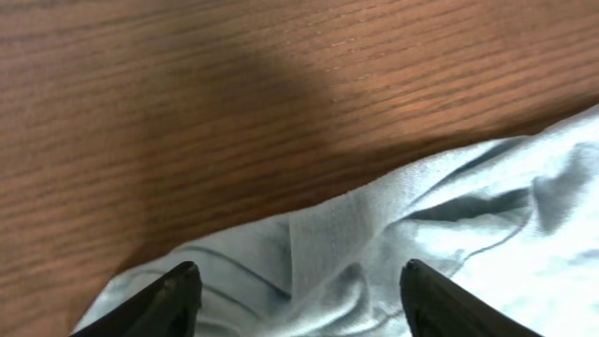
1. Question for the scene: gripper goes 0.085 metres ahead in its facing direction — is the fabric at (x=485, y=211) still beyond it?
no
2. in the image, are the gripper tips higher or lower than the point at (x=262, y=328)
higher
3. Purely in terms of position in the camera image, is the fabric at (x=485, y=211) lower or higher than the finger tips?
higher
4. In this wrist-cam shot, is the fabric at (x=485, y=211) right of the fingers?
yes
